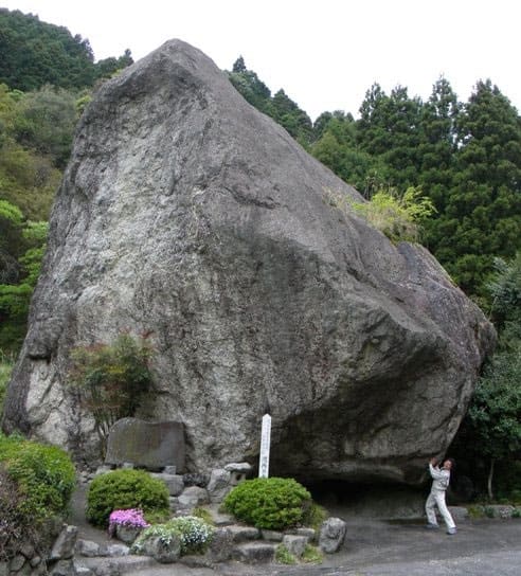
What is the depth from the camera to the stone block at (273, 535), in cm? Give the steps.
Opposite edges: (260, 534), (283, 537)
Physical span across the view ≈ 35.9 cm
Span in pixels = √((283 - 260)² + (537 - 534)²) = 23 px
Focal length ≈ 660 px
Distance from the camera = focal length · physical span / span in pixels = 660 · 35.9 / 23 = 1030.2 cm
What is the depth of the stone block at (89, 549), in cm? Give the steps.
Opposite edges: (75, 548), (99, 548)
Physical span across the view ≈ 32.1 cm
Span in pixels = 99 - 75 = 24 px
Distance from the camera = focal length · physical span / span in pixels = 660 · 32.1 / 24 = 882.8 cm
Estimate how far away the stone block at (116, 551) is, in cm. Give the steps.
Opposite edges: (105, 550), (130, 550)
Physical span across the view ≈ 33.7 cm
Span in pixels = 130 - 105 = 25 px
Distance from the camera = focal length · physical span / span in pixels = 660 · 33.7 / 25 = 889.7 cm
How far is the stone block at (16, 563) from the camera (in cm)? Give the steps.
Opposite edges: (17, 554), (17, 571)
Physical span across the view ≈ 20.9 cm
Span in pixels = 571 - 554 = 17 px
Distance from the camera = focal length · physical span / span in pixels = 660 · 20.9 / 17 = 811.4 cm
